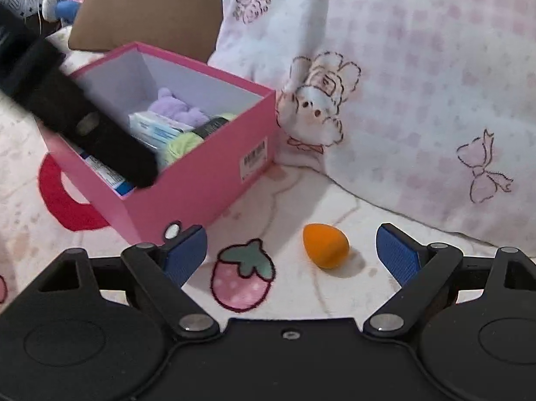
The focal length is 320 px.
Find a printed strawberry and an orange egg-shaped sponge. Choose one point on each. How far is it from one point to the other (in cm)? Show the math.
Printed strawberry: at (243, 274), depth ≈ 28.9 cm
Orange egg-shaped sponge: at (325, 245), depth ≈ 28.8 cm
Offset across the image ≈ 8.3 cm
Depth offset = 28.9 − 28.8 = 0.1 cm
Straight-line distance = √(offset across the image² + depth offset²) = √(8.3² + 0.1²) = 8.3 cm
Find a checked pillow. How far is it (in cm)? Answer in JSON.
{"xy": [444, 64], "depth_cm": 31.8}
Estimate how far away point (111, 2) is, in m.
0.616
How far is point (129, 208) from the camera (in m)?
0.227
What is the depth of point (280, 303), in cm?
26.9
